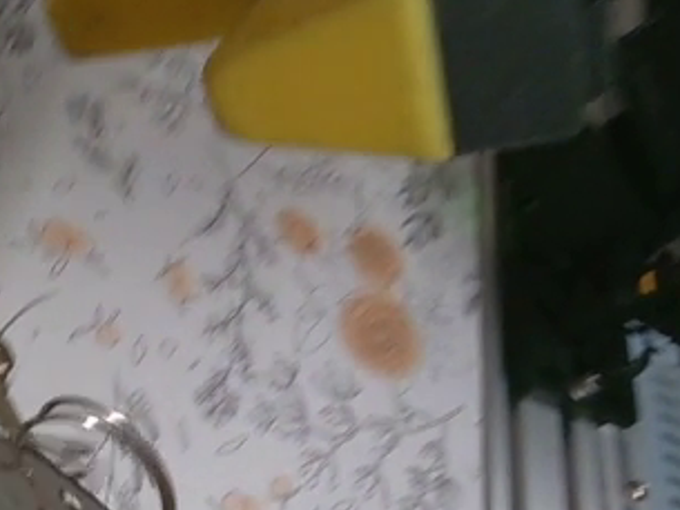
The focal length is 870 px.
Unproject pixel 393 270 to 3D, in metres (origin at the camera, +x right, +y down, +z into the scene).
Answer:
(0.023, 0.007, 0.392)

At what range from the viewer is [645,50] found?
1.231 feet

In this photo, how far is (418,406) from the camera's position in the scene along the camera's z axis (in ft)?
1.176

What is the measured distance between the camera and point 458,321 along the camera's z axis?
1.305 feet

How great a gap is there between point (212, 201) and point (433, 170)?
0.436 feet

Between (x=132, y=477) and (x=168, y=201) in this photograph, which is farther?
(x=168, y=201)

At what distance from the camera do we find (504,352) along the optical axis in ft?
1.324

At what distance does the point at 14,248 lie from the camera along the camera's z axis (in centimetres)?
29.6

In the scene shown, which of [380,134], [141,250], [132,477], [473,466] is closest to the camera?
[380,134]

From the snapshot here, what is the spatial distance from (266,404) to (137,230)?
0.083 m

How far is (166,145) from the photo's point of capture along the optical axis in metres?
0.360

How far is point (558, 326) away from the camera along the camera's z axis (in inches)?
16.50

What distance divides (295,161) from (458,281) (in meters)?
0.093

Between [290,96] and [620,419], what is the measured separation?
31.8cm

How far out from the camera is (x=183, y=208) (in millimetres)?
347

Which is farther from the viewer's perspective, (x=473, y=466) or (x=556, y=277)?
(x=556, y=277)

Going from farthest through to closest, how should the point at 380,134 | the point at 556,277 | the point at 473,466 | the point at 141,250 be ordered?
the point at 556,277, the point at 473,466, the point at 141,250, the point at 380,134

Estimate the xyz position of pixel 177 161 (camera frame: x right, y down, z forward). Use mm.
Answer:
(-68, -39, 359)

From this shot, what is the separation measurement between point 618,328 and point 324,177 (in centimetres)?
16.2

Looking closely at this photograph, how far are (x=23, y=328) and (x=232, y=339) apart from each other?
80 millimetres

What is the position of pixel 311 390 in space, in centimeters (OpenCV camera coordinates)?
(-1.2, 5.2, 33.3)

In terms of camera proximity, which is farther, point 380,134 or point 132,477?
point 132,477

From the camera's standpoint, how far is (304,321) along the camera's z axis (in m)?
0.350
